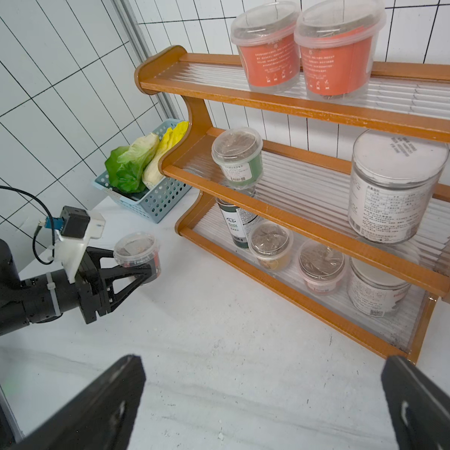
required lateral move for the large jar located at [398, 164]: Right.
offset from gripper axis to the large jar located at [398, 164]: Right: 12.7cm, up: 2.9cm.
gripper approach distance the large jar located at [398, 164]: 17.4cm.
